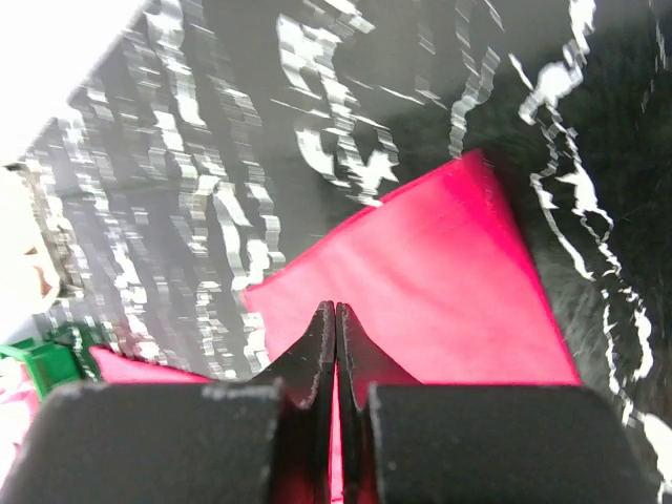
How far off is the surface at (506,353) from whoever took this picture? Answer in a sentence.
The surface at (506,353) sits 18.1 centimetres from the camera.
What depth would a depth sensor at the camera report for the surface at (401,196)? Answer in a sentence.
The depth of the surface at (401,196) is 19.0 centimetres.
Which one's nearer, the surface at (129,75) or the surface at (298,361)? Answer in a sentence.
Looking at the surface at (129,75) and the surface at (298,361), what sits nearer the lens is the surface at (298,361).
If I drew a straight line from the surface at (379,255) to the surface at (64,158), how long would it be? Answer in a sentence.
Taking depth into account, the surface at (379,255) and the surface at (64,158) are 41.4 centimetres apart.
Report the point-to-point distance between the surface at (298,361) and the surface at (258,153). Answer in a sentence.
The surface at (298,361) and the surface at (258,153) sit about 18.2 centimetres from each other.
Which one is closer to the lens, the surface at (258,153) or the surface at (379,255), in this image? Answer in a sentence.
Of the surface at (258,153) and the surface at (379,255), the camera is closer to the surface at (379,255).
